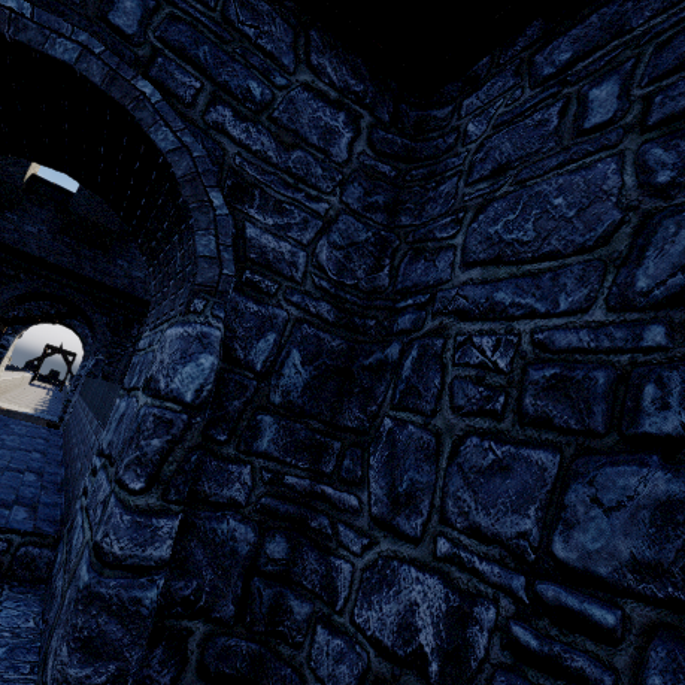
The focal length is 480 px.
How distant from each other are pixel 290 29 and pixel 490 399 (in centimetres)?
372

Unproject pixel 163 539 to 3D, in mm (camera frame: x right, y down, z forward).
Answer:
(-1261, 1380, 3282)

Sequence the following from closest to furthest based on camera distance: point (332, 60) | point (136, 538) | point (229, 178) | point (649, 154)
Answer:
point (649, 154) → point (136, 538) → point (229, 178) → point (332, 60)

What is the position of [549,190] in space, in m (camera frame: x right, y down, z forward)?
(1.35, -1.00, 3.22)

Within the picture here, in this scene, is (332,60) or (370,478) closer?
(370,478)

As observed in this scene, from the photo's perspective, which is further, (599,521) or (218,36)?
(218,36)

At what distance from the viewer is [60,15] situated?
3337mm

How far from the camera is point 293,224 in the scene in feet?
13.9

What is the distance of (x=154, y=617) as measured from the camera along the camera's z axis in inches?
136

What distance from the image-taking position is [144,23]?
3640mm

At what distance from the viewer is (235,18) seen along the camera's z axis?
404cm

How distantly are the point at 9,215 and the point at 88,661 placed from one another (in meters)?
13.3

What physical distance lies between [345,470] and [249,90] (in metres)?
3.33

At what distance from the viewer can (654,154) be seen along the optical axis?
2673 mm

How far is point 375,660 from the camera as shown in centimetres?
295

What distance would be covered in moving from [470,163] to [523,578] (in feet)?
10.4

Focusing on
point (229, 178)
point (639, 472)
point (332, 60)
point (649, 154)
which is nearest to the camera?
point (639, 472)

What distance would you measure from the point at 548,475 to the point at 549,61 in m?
3.11

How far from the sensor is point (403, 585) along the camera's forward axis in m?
2.99

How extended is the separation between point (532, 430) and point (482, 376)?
0.53 m

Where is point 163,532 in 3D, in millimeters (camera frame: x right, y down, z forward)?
(-1263, 1329, 3286)

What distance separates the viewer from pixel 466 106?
4.50 metres
